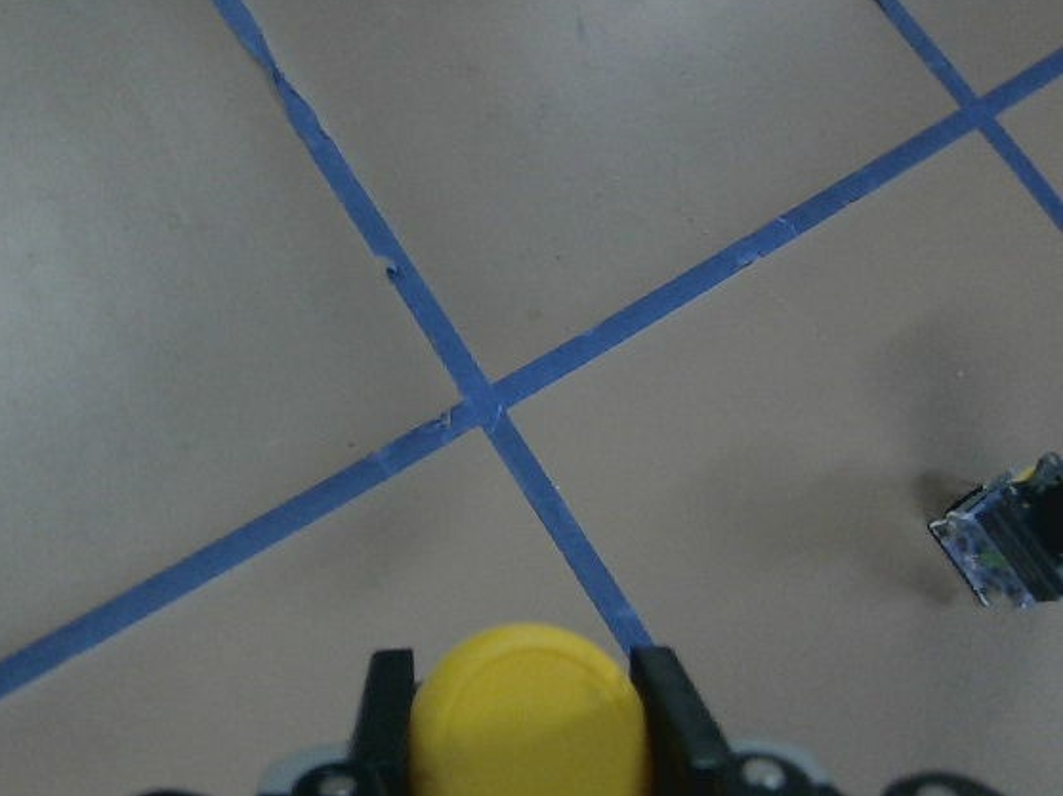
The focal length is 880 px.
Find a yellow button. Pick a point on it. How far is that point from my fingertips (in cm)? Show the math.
Where the fingertips would meet: pixel (523, 711), depth ≈ 16.0 cm
Yellow button: pixel (531, 753), depth ≈ 13.1 cm
Ahead = object depth - fingertip depth = 13.1 - 16.0 = -2.9 cm
Right of the fingertips ≈ -0.1 cm
Down from the fingertips ≈ -0.5 cm
Straight-line distance = sqrt(ahead^2 + right^2 + down^2) = sqrt((-2.9)^2 + (-0.1)^2 + (-0.5)^2) = 2.9 cm
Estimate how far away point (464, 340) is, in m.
0.308
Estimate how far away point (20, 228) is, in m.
0.302
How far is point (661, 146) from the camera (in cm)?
33.8
